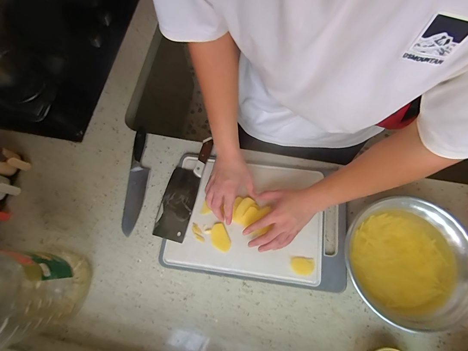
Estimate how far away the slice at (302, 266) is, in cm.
56.9
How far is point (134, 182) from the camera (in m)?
0.638
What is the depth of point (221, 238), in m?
0.591
